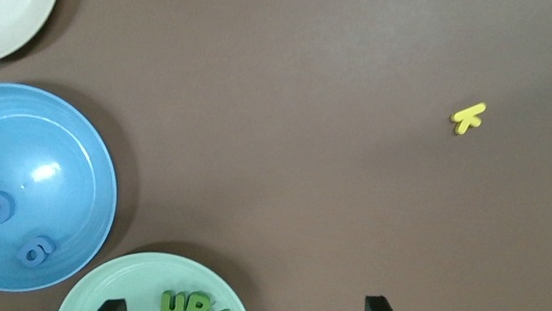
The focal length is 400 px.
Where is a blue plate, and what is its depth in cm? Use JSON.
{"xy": [28, 191], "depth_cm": 39.6}
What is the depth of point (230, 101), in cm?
40.0
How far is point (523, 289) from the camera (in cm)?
43.2
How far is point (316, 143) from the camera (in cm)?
40.7
